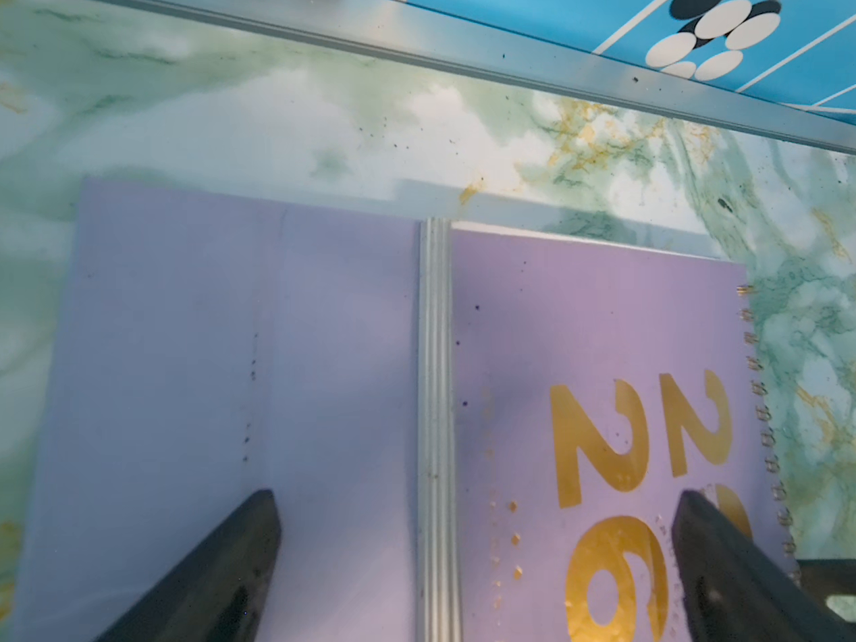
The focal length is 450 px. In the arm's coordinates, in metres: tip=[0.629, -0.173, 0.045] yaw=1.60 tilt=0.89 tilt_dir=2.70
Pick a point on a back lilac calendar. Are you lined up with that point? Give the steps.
Back lilac calendar: at (610, 411)
Going straight down, the gripper lands at: (434, 502)
Gap right in the image ≈ 0.059 m
Gap up in the image ≈ 0.019 m
Image right, in the arm's axes = (cos(yaw), sin(yaw)) = (cos(1.60), sin(1.60)) = (-0.029, 1.000)
Image up, in the arm's axes = (-sin(yaw), cos(yaw)) = (-1.000, -0.029)
Move = gap right × image right + gap up × image up = 0.059 × (-0.029, 1.000) + 0.019 × (-1.000, -0.029) = (-0.021, 0.058) m
Target = tip + move = (0.629, -0.173) + (-0.021, 0.058) = (0.608, -0.115) m
Length of the move = √((-0.021)² + 0.058²) = 0.062 m
Lined up (within 0.02 m)? 0.062 ≥ 0.02, so no
